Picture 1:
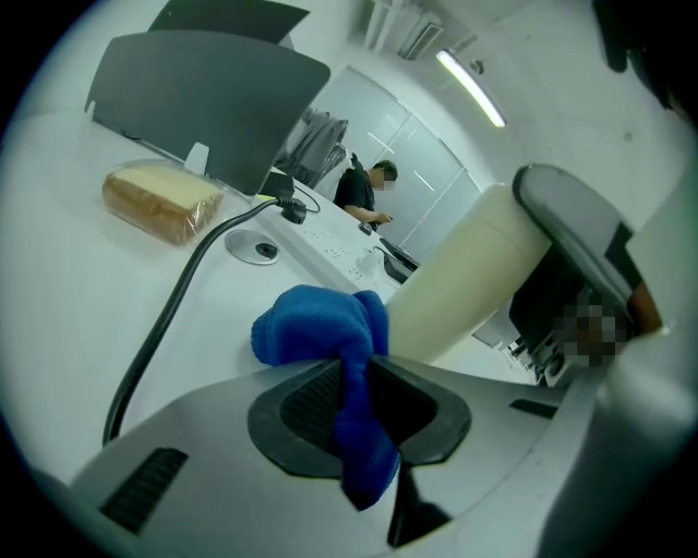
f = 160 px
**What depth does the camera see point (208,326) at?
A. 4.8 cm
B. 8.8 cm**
B

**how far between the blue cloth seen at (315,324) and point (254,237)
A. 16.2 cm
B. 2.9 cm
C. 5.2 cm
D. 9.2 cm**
A

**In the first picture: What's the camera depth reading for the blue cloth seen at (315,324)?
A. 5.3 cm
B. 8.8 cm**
B

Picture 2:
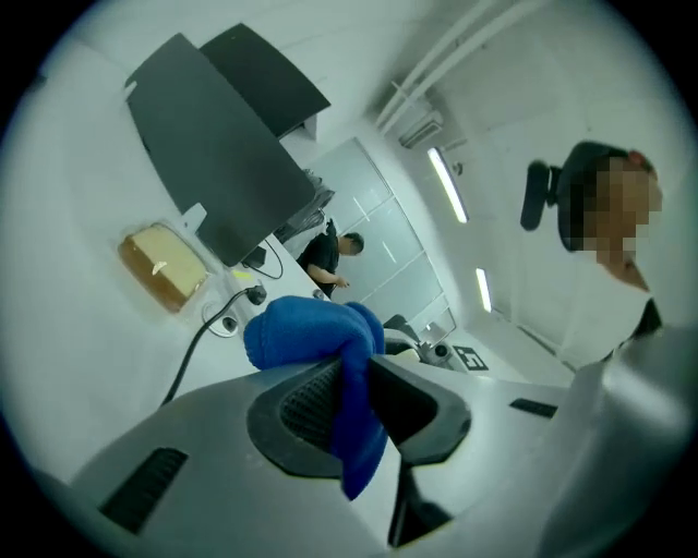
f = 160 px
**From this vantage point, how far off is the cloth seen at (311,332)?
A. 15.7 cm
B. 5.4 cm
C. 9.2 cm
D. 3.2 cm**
C

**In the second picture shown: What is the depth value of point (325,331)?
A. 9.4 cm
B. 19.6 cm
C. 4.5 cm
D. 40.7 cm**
A

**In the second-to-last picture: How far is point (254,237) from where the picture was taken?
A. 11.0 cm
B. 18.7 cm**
B

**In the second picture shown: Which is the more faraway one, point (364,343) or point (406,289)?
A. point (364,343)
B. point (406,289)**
B

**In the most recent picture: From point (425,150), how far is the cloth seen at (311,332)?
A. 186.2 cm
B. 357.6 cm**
B

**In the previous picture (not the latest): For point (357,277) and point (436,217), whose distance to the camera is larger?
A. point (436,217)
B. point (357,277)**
A

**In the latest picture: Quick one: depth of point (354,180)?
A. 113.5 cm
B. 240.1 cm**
B

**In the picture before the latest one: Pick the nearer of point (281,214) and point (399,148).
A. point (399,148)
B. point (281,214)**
B

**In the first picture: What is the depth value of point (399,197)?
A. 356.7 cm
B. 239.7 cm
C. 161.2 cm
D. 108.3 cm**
B

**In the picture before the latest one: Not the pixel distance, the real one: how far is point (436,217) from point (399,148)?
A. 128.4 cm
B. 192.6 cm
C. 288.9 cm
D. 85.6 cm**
A

